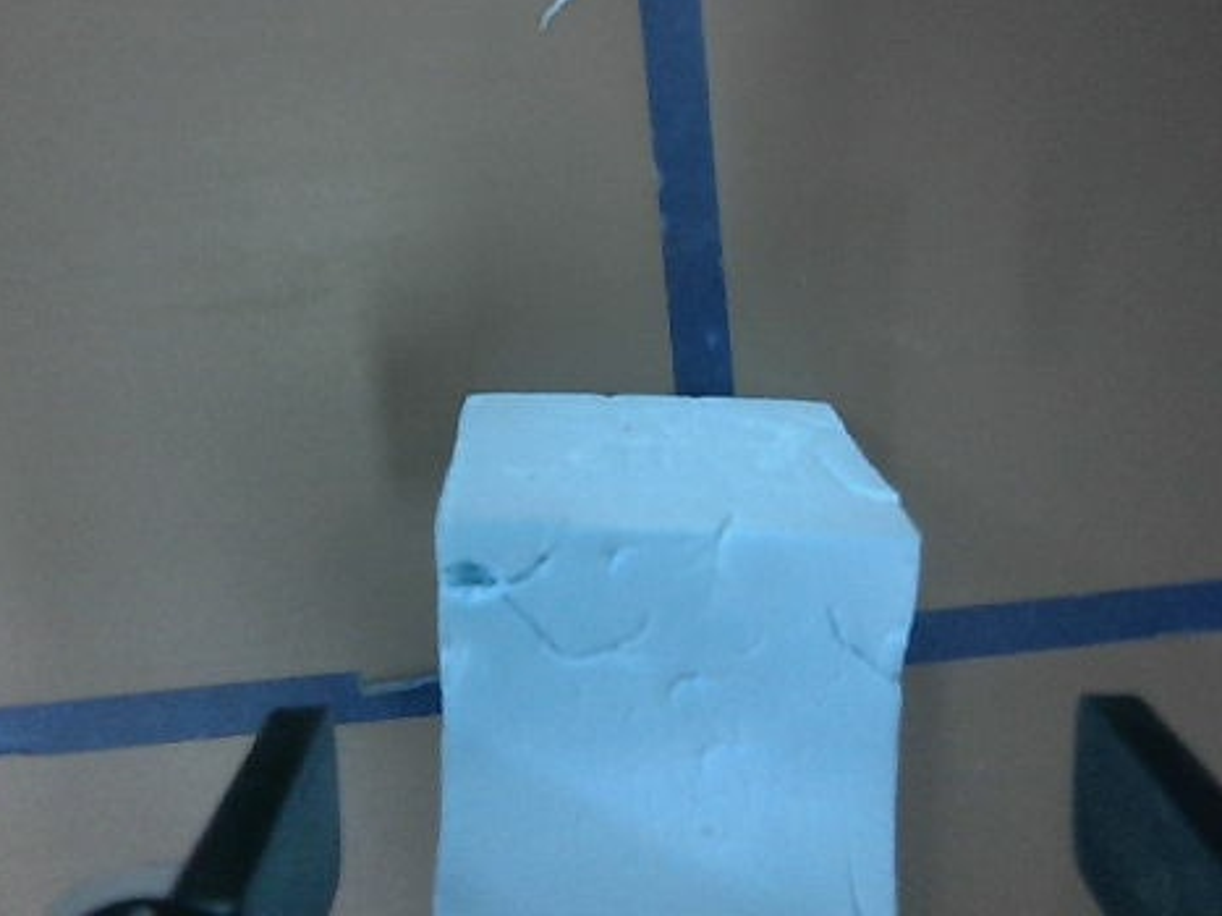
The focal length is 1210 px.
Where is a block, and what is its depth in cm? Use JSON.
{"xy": [681, 574], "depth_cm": 14.6}
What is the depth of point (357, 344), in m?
0.201
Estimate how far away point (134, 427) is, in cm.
20.3
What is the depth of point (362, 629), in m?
0.210
